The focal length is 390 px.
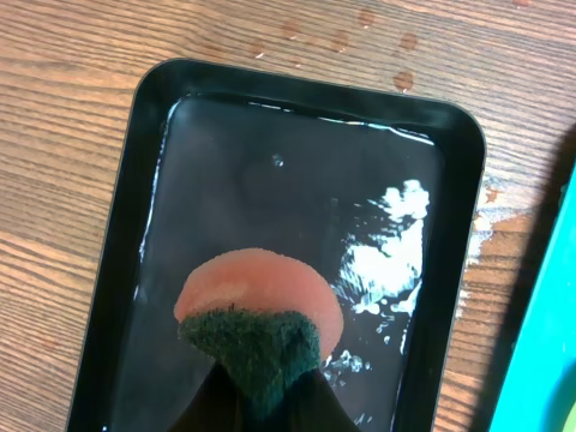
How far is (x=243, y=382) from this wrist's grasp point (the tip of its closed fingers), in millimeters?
28

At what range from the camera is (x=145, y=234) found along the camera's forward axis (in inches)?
9.48

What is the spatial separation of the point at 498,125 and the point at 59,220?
0.285 m

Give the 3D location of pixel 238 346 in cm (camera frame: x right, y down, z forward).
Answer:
(-0.9, 2.4, 7.2)

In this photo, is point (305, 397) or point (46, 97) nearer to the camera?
point (305, 397)

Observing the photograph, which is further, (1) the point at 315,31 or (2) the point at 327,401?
(1) the point at 315,31

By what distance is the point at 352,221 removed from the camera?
239 millimetres

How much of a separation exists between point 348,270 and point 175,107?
14.7 centimetres

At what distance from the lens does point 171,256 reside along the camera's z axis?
24.1 cm

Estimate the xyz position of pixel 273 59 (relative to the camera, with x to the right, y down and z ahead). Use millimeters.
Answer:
(-10, -100, 249)

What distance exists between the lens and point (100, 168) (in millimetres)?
249

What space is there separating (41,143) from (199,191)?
11.6 cm

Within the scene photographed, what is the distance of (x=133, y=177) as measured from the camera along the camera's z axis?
0.721ft

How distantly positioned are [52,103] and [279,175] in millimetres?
162

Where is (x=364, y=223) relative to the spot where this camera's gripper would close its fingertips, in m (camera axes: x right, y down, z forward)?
(0.052, -0.029, 0.144)

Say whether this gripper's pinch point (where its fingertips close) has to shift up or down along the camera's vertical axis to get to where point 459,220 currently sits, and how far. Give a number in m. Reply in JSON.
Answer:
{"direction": "up", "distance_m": 0.032}

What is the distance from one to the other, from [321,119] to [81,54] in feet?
0.549

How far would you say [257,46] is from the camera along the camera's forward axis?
25.0 cm

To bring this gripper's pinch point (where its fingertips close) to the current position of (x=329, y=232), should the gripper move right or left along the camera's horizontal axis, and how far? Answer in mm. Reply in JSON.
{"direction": "right", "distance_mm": 32}

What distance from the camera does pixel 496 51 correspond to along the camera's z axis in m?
0.246

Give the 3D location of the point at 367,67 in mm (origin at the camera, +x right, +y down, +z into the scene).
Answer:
(50, -93, 247)

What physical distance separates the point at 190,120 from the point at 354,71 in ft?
0.354

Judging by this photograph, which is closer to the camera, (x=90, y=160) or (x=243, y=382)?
(x=243, y=382)

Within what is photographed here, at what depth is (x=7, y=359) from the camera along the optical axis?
245 millimetres

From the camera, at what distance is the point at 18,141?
0.825ft
